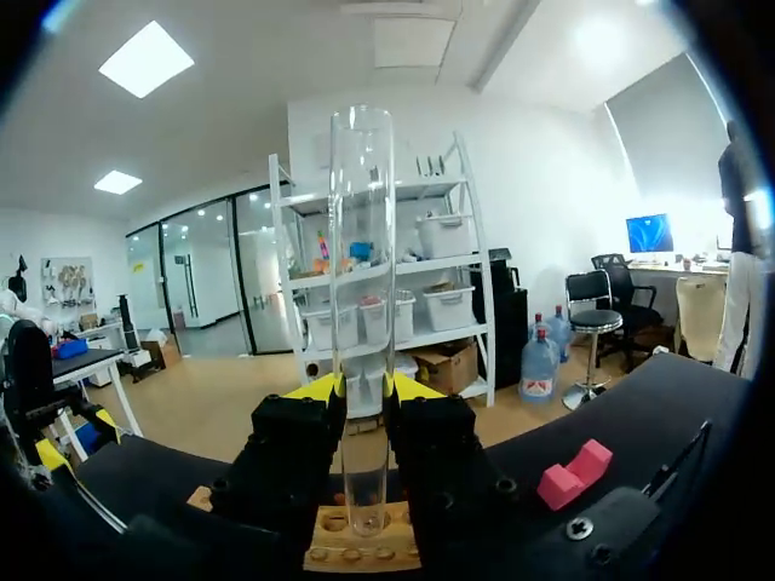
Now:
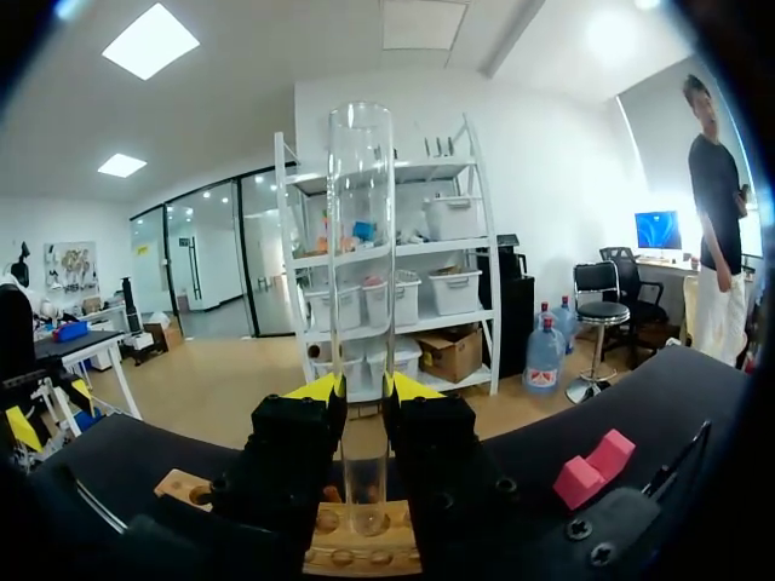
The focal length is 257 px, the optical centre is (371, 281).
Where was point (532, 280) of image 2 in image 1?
[525, 292]
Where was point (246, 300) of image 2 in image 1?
[242, 318]
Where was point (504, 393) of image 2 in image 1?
[501, 404]
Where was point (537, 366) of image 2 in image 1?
[532, 376]
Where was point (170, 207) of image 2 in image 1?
[165, 225]
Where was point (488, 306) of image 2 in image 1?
[482, 320]
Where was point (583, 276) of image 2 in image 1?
[575, 286]
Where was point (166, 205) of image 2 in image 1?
[161, 222]
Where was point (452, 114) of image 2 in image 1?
[442, 131]
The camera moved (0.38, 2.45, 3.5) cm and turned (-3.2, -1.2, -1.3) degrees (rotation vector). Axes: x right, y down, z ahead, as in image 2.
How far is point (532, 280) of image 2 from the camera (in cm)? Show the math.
In image 1: (525, 292)
Lens distortion: too large to triangulate
Depth by eye ≈ 146.7 cm
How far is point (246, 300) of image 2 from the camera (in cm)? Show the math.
In image 1: (242, 318)
Lens distortion: too large to triangulate
Depth by eye ≈ 326.7 cm
